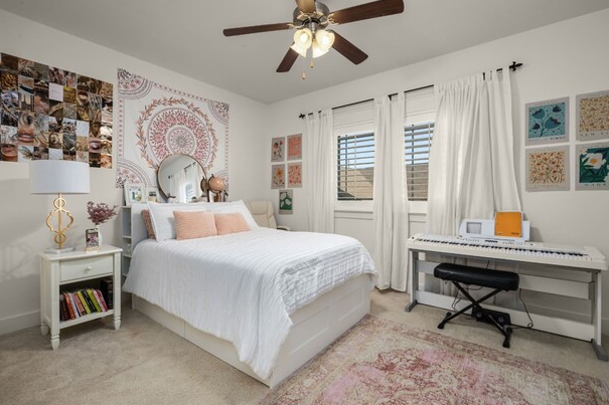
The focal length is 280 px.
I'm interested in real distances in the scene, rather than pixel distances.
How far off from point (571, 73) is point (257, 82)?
342 cm

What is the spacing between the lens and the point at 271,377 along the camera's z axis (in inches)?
67.2

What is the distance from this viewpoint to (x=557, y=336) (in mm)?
2401

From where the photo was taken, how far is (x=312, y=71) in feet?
11.8

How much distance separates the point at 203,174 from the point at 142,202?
934 millimetres

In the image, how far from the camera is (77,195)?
278 centimetres

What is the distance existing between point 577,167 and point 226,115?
410 centimetres

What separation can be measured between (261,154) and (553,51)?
3.79 metres

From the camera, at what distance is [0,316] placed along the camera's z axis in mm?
2402

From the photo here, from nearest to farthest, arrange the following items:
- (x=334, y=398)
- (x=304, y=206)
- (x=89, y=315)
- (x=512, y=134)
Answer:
1. (x=334, y=398)
2. (x=89, y=315)
3. (x=512, y=134)
4. (x=304, y=206)

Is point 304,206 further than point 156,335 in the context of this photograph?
Yes

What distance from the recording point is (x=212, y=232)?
3041 millimetres

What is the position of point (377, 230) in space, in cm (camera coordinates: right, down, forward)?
(94, 36, 360)

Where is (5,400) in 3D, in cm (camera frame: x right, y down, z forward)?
(-172, 114, 160)

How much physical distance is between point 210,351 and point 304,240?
46.1 inches

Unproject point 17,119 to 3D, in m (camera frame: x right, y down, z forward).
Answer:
(-2.55, -0.74, 2.46)

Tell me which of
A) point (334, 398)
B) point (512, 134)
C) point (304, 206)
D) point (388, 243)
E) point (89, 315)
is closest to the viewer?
point (334, 398)

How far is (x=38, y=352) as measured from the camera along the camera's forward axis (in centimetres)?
211

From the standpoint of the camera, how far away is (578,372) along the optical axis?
1900 millimetres

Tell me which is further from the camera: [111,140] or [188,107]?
[188,107]

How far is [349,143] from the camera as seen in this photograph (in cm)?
405

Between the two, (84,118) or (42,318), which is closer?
(42,318)

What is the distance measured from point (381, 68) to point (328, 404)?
11.5 feet
